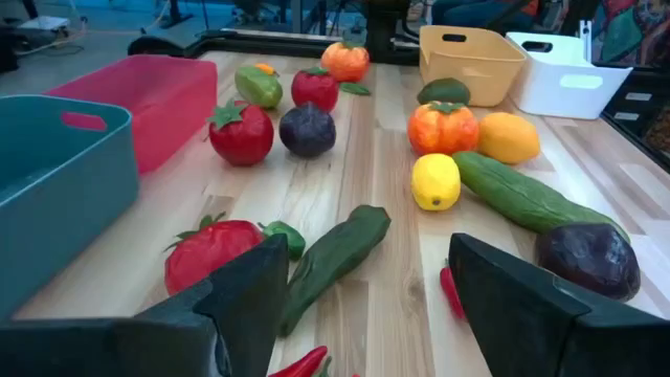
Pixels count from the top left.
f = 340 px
Operator: Check the photo: how much farther is pixel (259, 222) than pixel (352, 322), in metres? Tell me briefly.
Robot: Just about 0.074 m.
Operator: Compute the depth of the dark green pepper seen at (335, 257) in camera coordinates. I need it in metres. Tell me briefly.
Robot: Looks like 0.241 m.
Operator: I'd like the distance from the camera to pixel (451, 107). I need it in metres. Tell me briefly.
Robot: Maybe 0.383 m.
Operator: How do pixel (89, 249) and pixel (647, 214) compare, which is closer to the camera? Answer in a sentence.
Robot: Pixel (89, 249) is closer to the camera.
Operator: Does pixel (181, 160) lie beyond 0.81 m of the camera? Return a boolean.
Robot: False
Operator: What's the range from the camera to pixel (219, 23), in metres? Tell me briefly.
Robot: Around 4.051 m.
